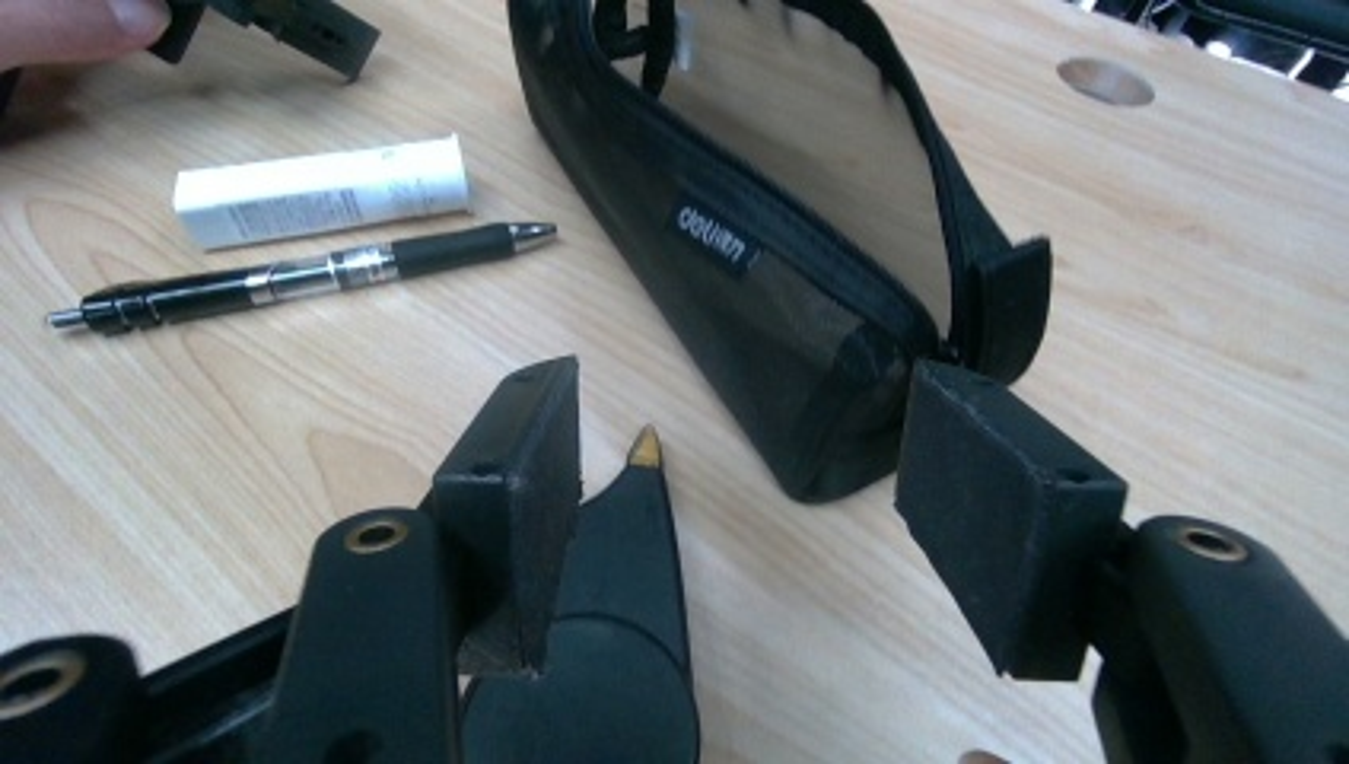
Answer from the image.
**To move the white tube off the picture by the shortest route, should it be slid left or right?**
Left

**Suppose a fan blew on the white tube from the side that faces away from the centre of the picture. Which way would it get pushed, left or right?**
Right

